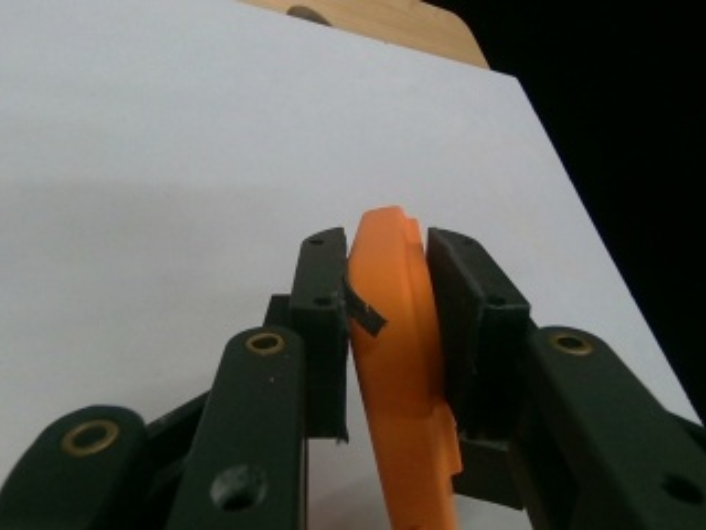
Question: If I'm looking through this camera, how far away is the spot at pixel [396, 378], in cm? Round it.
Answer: About 9 centimeters.

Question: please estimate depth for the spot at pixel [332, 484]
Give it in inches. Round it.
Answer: Maybe 8 inches.

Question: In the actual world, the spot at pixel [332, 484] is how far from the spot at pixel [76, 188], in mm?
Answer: It's about 160 millimeters.

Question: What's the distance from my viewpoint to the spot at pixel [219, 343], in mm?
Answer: It's roughly 196 millimeters from the lens.

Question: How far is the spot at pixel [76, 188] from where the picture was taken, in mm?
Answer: Approximately 188 millimeters.

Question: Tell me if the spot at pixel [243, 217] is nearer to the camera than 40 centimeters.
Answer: yes

